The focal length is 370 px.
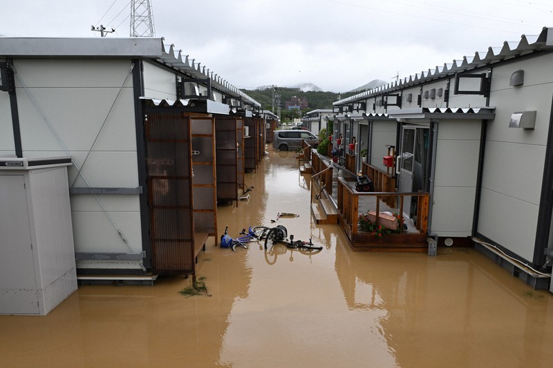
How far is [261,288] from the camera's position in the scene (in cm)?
530

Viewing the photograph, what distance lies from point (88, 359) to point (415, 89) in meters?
10.7

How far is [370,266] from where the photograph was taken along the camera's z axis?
6129 millimetres

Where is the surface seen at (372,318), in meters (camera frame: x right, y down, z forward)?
(1.17, 1.64, 4.51)

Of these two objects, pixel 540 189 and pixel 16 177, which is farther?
pixel 540 189

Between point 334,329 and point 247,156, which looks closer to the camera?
point 334,329

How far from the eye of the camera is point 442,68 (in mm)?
8391

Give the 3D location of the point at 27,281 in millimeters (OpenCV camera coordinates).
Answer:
(-3018, 1180, 4496)

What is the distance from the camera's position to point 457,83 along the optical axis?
704 centimetres

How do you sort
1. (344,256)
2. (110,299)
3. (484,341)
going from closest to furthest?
1. (484,341)
2. (110,299)
3. (344,256)

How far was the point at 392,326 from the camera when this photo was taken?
4.36 metres

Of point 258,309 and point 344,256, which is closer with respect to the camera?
point 258,309

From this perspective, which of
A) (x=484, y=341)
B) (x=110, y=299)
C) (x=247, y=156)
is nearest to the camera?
(x=484, y=341)

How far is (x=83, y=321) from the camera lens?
174 inches

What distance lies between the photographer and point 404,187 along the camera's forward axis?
8.45 meters

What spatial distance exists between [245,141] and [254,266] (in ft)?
33.6

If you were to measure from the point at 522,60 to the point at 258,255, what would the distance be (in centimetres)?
523

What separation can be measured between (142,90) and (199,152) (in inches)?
90.4

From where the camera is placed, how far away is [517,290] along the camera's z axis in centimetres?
530

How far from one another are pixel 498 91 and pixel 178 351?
633 centimetres

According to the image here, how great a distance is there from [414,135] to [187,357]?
6406mm

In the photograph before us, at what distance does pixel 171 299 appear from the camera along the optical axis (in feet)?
16.3

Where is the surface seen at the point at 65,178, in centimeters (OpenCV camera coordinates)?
(-285, -7, 502)
